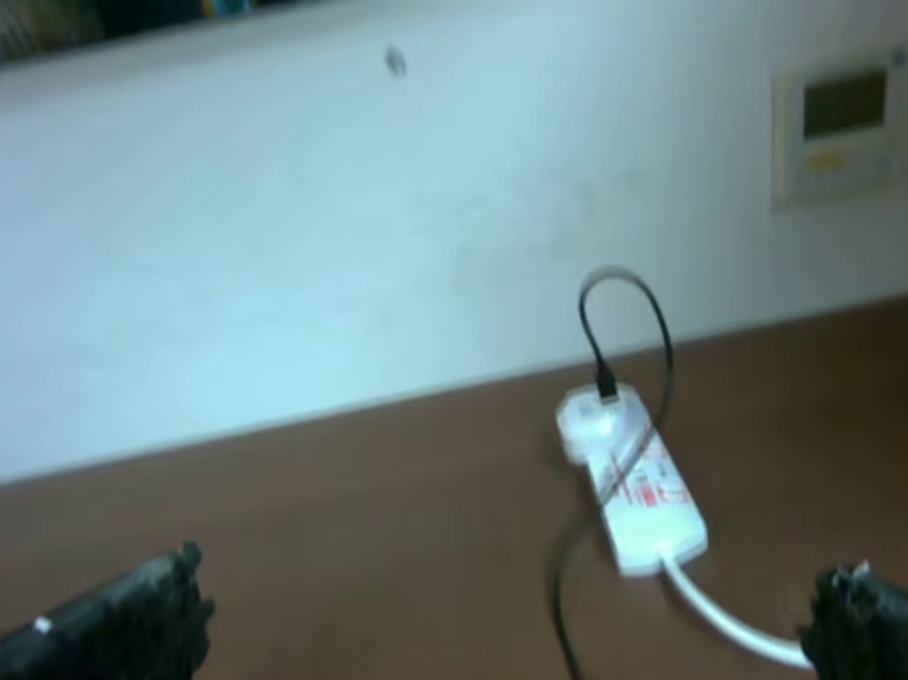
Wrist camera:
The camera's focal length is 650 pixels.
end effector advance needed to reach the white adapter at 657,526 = 11.0 inches
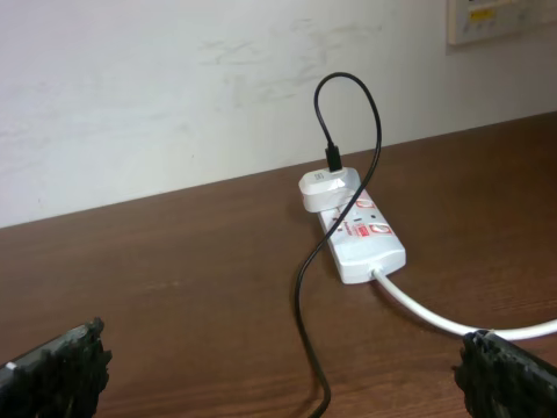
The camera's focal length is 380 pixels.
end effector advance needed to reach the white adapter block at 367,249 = 9.4 inches
